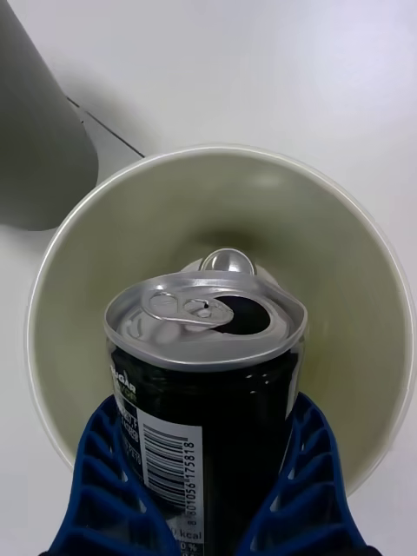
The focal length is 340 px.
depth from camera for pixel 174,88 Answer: The picture puts pixel 174,88 at a depth of 44.4 centimeters.
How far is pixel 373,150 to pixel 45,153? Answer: Pixel 373,150 and pixel 45,153 sit about 38.6 centimeters from each other.
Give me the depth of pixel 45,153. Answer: Along the camera's viewing axis, pixel 45,153 is 30.0 centimeters out.
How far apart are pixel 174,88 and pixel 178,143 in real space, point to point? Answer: The direct distance between pixel 174,88 and pixel 178,143 works out to 7.7 centimeters.
